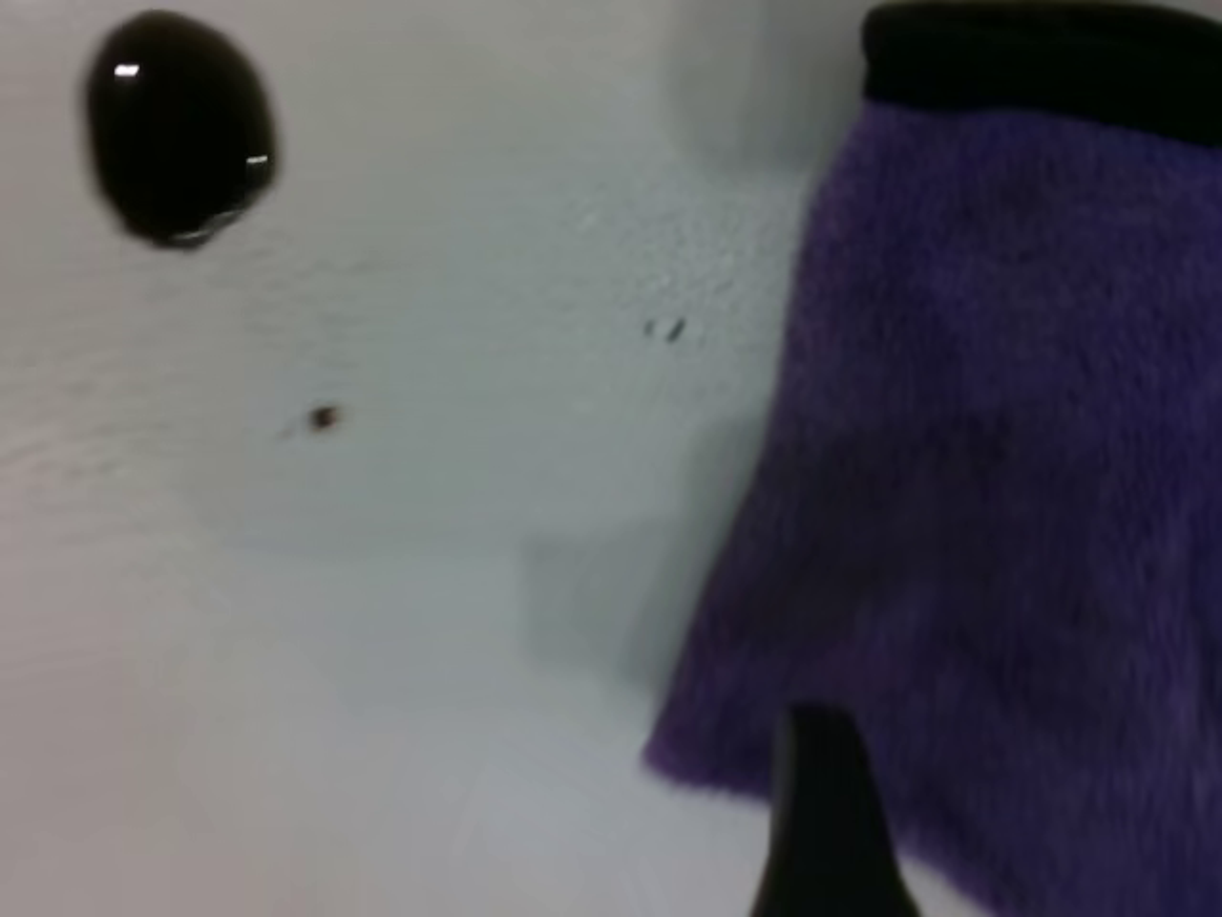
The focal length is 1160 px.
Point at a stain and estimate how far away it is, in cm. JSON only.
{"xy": [182, 123], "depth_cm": 17.5}
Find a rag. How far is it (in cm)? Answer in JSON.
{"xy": [993, 478], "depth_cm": 17.0}
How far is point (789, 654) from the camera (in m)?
0.177
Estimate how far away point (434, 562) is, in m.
0.186
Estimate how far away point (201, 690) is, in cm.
19.3
